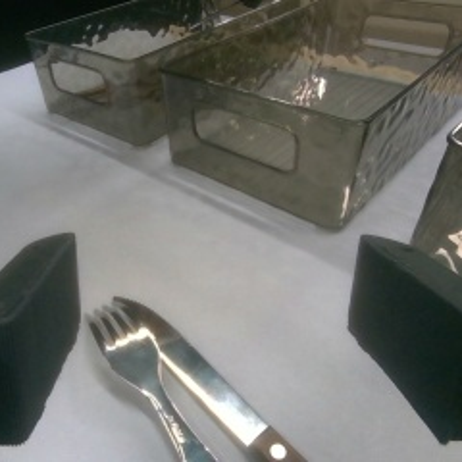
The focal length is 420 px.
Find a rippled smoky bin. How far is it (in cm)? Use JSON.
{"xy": [295, 110], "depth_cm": 23.4}
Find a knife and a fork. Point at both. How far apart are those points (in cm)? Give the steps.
Knife: at (255, 434), depth ~ 17.2 cm
Fork: at (128, 345), depth ~ 19.5 cm
Difference in the image plane ~ 6.3 cm
Depth difference = 19.5 - 17.2 = 2.3 cm
Straight-line distance = sqrt(difference in the image plane**2 + depth difference**2) = sqrt(6.3**2 + 2.3**2) = 6.7 cm
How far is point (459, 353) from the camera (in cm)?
7.1
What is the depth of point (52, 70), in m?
0.395
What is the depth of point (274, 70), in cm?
41.0
